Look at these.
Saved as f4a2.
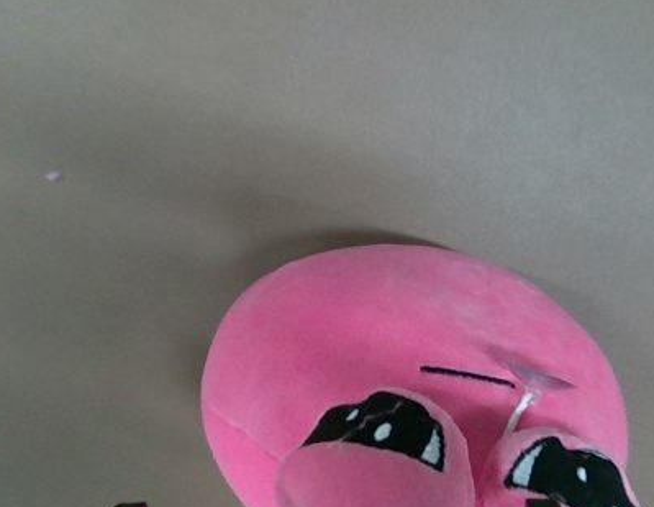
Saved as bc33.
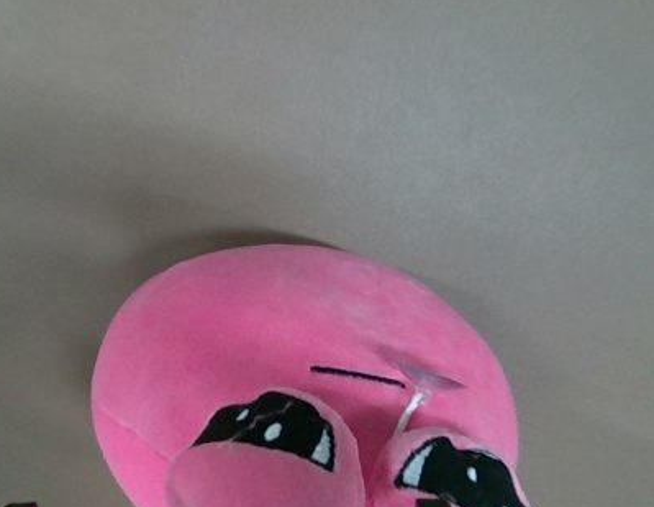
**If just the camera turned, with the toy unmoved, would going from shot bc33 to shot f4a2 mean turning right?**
No

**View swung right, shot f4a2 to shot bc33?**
Yes

